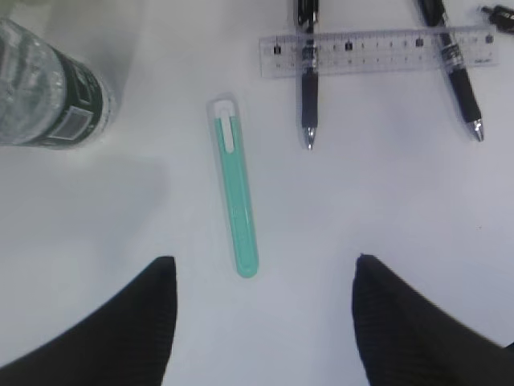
If a line-scan sensor read this frame column by column starting from the left edge, which would it capture first, the green pen at pixel (x=227, y=126) or the bottle at pixel (x=56, y=104)?
the bottle
If a reach ended at the green pen at pixel (x=227, y=126) instead of the bottle at pixel (x=56, y=104), which way must the arm go to fix it, left or right?
left
